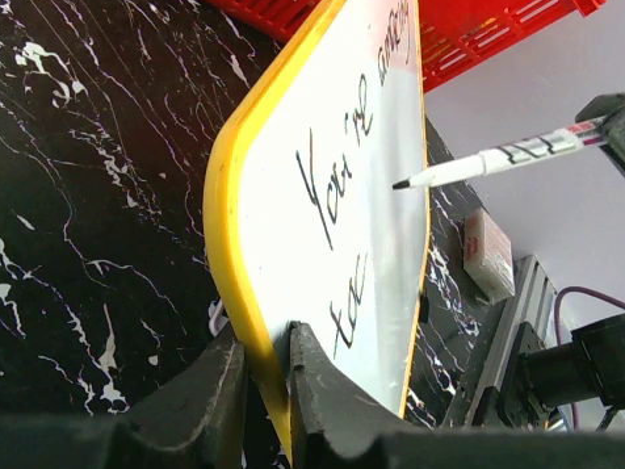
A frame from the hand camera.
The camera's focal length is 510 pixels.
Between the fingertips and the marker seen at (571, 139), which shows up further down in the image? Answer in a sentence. In the image, the fingertips appear further down.
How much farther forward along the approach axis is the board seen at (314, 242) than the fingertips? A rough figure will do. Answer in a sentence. Depth-wise, along the approach, the board seen at (314, 242) lies in front of the fingers by 3 cm.
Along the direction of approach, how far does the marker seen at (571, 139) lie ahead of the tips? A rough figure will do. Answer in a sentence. Moving straight along its axis, the tool tip reaches the level of the marker seen at (571, 139) after 8 cm.
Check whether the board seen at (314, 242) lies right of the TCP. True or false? true
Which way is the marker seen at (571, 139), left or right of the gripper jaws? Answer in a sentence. In the photo, the marker seen at (571, 139) is found to the right of the gripper.
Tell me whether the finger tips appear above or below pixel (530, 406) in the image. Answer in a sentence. The finger tips appear above pixel (530, 406) in the image.
